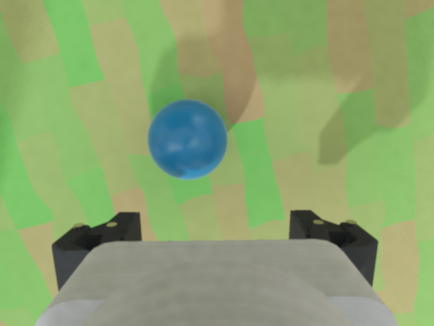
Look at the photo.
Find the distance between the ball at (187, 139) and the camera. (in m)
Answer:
~0.137 m.
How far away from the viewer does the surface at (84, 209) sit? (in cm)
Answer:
~19.3 cm.
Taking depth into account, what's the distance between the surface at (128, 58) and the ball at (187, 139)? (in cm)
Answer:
~6.7 cm.
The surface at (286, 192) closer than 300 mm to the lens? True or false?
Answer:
True.
